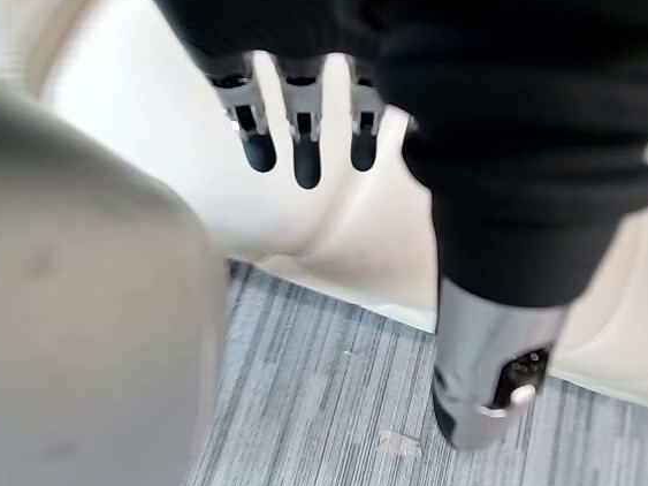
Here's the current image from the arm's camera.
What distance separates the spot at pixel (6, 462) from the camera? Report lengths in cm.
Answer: 12.0 cm
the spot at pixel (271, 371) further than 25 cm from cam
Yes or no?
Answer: Yes
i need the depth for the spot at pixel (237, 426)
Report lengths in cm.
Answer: 56.9 cm
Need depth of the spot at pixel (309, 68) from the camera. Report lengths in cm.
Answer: 12.3 cm
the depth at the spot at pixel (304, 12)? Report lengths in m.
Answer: 0.072 m
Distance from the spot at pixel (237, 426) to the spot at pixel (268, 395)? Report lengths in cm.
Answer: 6.4 cm
